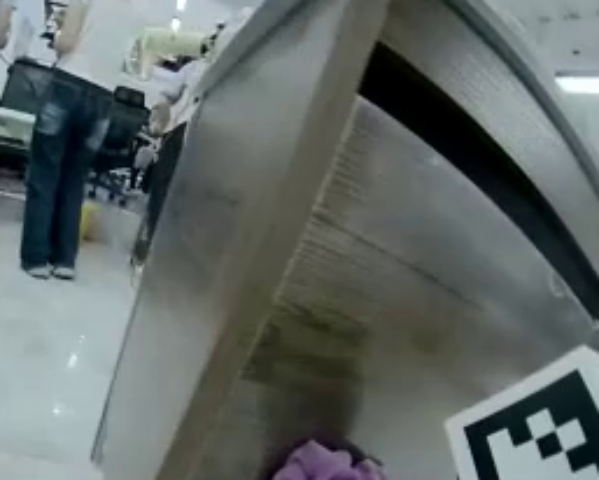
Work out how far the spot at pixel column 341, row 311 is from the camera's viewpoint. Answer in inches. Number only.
8
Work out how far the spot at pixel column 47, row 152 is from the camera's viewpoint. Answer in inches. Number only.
52
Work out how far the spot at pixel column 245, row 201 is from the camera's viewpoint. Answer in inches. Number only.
8
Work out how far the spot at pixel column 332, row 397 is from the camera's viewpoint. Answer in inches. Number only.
8
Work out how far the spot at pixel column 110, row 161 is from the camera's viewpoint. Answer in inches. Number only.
121
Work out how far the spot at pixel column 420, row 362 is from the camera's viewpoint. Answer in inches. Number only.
10
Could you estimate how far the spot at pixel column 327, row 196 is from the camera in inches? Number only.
7
